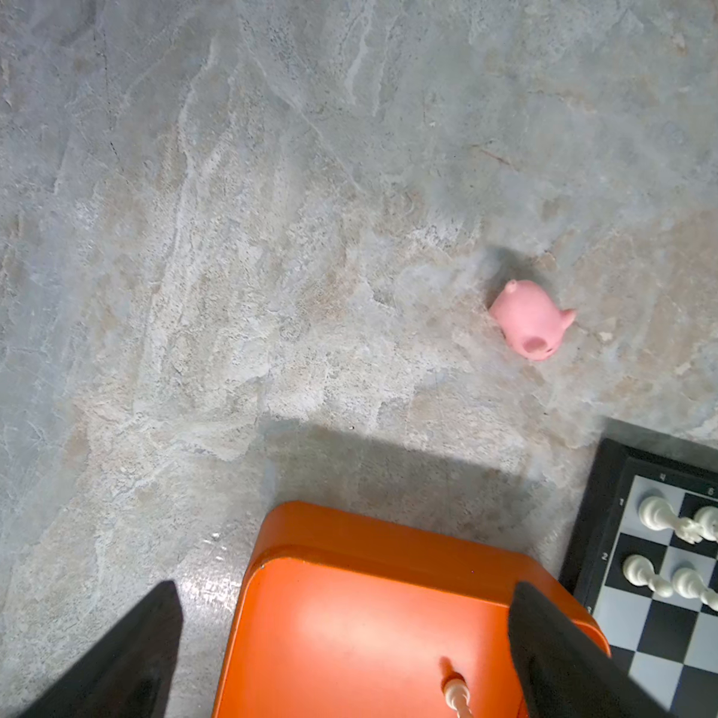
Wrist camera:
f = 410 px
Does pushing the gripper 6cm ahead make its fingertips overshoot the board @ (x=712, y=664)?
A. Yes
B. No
B. No
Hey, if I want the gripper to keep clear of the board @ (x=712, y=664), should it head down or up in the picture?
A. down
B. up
B. up
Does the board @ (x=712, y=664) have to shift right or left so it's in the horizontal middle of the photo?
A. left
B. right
A. left
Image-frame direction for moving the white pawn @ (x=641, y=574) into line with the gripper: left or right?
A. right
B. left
B. left
